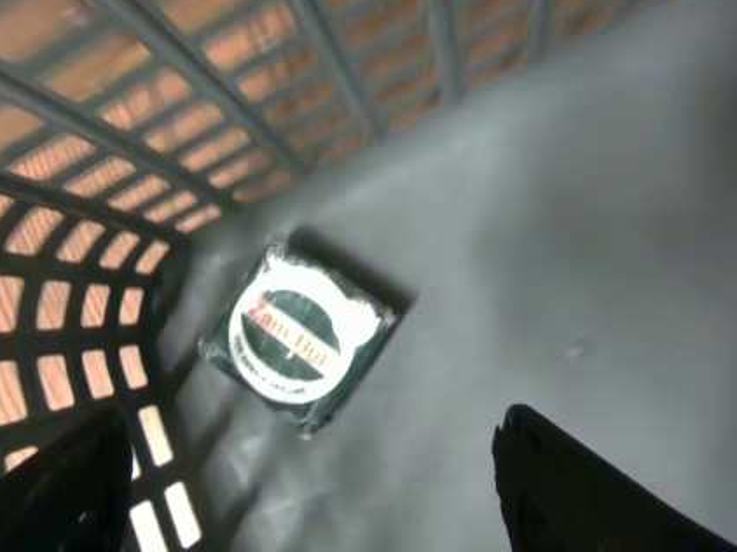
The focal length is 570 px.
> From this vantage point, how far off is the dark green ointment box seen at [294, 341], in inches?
I'd say 9.5 in.
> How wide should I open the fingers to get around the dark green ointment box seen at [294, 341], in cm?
I'd put it at 6.4 cm.
